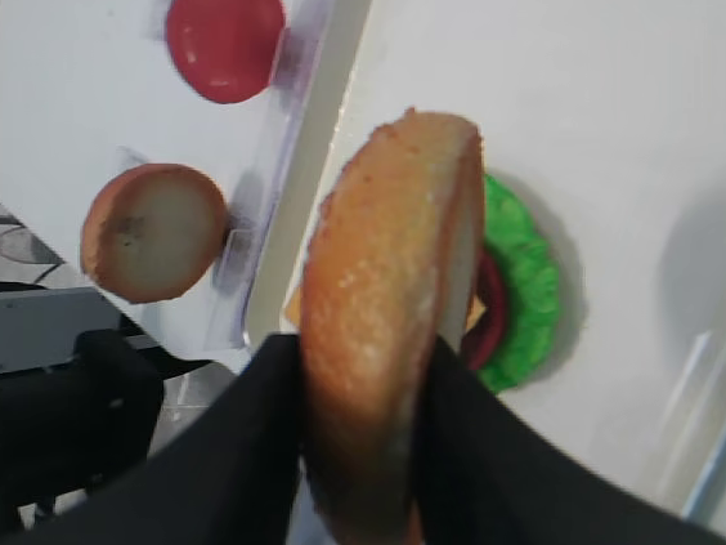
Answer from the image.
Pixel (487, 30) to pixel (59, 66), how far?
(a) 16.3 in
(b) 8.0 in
(a)
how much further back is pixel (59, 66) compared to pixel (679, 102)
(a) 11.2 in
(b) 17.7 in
(a)
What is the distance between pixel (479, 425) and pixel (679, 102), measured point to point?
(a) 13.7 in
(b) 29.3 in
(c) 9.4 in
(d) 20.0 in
(c)
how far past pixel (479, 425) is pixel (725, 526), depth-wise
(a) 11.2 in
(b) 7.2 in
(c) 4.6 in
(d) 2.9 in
(b)
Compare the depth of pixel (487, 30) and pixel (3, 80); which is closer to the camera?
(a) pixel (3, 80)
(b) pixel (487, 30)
(b)
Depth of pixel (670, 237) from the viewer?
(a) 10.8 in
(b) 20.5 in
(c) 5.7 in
(a)
